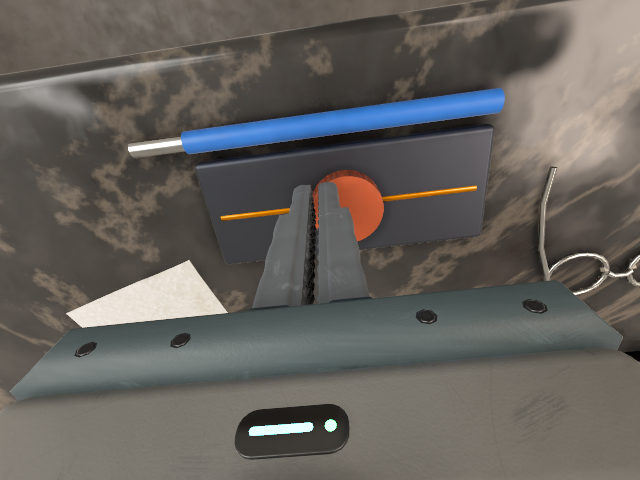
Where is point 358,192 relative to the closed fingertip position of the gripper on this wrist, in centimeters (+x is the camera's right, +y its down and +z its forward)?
(2.9, -0.8, 1.6)

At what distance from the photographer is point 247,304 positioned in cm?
30.7

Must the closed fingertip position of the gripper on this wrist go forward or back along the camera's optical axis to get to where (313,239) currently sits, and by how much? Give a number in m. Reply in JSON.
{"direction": "back", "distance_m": 0.038}

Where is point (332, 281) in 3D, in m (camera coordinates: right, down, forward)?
(0.004, 0.014, 0.105)

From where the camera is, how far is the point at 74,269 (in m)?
0.287

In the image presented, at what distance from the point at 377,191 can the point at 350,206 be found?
0.022 meters

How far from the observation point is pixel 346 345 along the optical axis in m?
0.067

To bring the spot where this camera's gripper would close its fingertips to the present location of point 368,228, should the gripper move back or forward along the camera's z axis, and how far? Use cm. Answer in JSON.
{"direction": "forward", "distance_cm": 3.0}

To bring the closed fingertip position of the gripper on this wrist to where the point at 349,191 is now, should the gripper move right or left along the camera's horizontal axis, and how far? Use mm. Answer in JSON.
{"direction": "right", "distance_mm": 23}

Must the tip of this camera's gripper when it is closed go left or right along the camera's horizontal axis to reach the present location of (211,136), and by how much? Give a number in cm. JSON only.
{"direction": "left", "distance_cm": 7.3}

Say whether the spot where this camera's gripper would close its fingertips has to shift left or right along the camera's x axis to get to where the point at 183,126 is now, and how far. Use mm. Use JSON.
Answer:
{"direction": "left", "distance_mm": 98}

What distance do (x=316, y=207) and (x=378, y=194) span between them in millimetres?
46

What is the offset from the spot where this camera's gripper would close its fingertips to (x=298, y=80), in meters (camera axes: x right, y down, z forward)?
(-0.013, -0.083, 0.007)

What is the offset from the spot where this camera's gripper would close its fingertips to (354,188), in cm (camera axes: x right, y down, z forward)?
(2.6, -1.1, 1.5)

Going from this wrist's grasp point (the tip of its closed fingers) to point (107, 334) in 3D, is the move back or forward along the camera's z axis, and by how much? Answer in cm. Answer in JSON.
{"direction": "back", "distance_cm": 12.6}

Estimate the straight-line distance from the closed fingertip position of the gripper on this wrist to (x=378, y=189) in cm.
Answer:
4.9

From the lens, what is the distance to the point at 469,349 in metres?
0.062

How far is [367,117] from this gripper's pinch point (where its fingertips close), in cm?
6.6

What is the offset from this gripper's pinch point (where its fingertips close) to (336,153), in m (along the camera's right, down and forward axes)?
(0.014, -0.037, 0.019)

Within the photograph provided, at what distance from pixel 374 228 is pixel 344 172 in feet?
0.157
